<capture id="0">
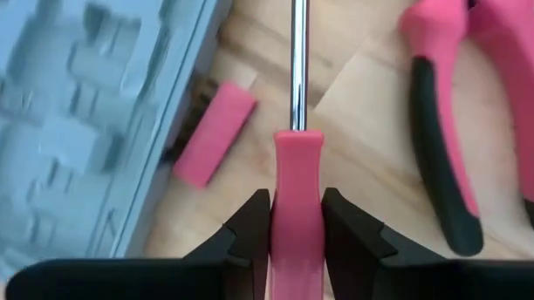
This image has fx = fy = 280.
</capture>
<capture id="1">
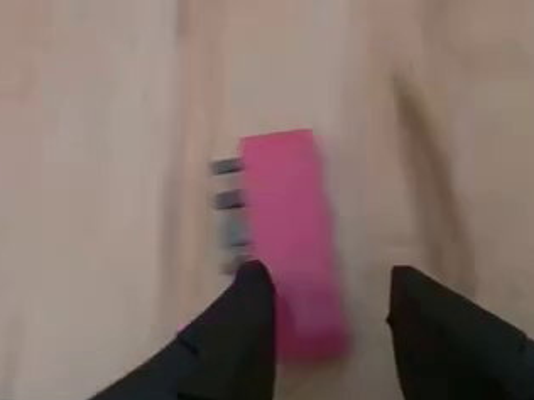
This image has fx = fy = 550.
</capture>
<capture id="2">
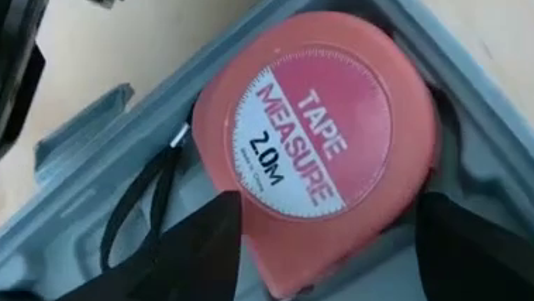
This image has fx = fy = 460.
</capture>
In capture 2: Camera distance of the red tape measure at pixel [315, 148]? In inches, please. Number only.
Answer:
4.2
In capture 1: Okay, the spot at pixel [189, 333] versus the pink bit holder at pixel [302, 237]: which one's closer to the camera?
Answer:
spot at pixel [189, 333]
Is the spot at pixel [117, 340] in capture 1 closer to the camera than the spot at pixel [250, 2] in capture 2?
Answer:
Yes.
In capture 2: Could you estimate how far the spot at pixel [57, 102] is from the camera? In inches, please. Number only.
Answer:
7.6
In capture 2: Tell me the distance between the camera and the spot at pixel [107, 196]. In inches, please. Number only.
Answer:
6.3
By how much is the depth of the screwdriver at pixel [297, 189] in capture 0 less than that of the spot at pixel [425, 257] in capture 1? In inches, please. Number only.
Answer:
1.1
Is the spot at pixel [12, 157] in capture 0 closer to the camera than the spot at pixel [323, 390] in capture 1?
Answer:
No.
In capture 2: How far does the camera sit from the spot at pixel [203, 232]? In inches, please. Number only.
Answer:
3.2
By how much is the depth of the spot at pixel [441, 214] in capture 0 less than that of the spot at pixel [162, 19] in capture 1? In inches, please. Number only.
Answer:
1.4
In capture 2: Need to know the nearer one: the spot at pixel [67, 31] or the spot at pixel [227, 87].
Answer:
spot at pixel [227, 87]
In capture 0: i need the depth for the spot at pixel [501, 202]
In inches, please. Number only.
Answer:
4.6
